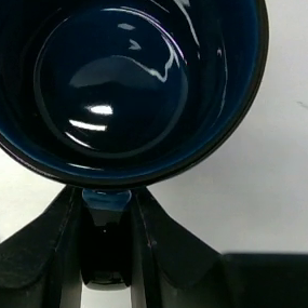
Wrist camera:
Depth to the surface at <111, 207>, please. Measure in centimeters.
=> It's 12.5cm away.
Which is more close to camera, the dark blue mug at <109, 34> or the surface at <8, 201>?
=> It's the dark blue mug at <109, 34>.
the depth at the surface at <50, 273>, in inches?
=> Roughly 2.8in.
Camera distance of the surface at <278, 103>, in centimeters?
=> The camera is 28.0cm from the surface at <278, 103>.
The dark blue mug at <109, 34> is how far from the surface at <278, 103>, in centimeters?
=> I get 15.0cm.
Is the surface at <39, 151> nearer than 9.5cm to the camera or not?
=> no
